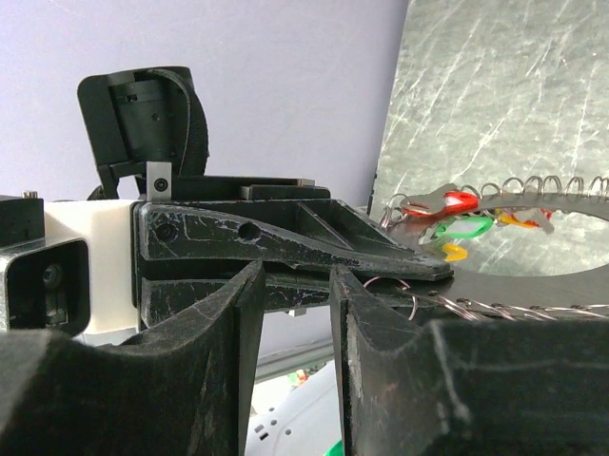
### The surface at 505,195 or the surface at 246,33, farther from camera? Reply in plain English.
Looks like the surface at 246,33.

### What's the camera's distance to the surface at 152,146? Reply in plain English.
Approximately 8.8 inches.

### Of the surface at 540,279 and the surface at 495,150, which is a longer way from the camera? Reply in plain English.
The surface at 495,150 is further.

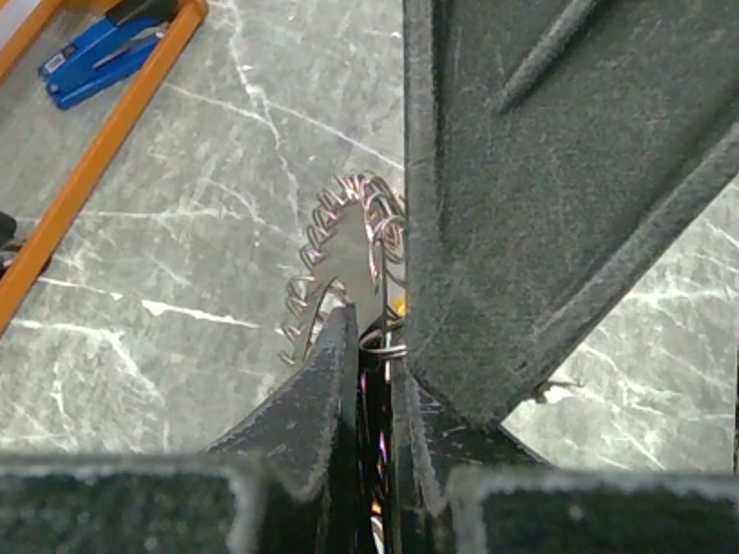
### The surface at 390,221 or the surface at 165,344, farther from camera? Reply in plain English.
Looks like the surface at 165,344.

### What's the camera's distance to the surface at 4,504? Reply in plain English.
Approximately 1.4 inches.

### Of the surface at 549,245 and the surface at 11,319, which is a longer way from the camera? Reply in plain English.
The surface at 11,319 is further.

